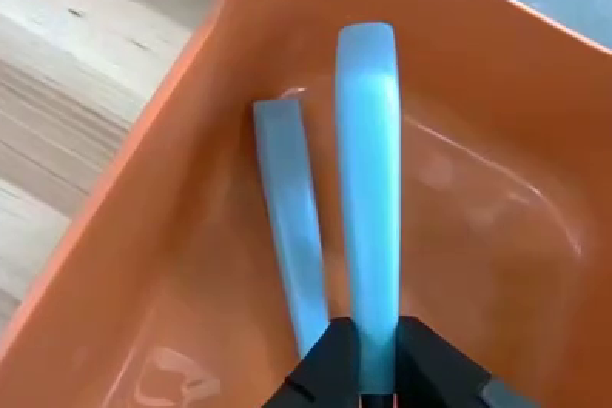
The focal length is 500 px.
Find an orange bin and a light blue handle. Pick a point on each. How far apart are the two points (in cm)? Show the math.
Orange bin: at (608, 170), depth ≈ 14.2 cm
Light blue handle: at (282, 151), depth ≈ 15.1 cm
Offset across the image ≈ 9.4 cm
Depth offset = 15.1 - 14.2 = 0.9 cm
Total distance = √(offset across the image² + depth offset²) = √(9.4² + 0.9²) = 9.4 cm
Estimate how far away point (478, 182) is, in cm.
16.4
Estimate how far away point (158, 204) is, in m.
0.127
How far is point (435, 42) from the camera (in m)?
0.138
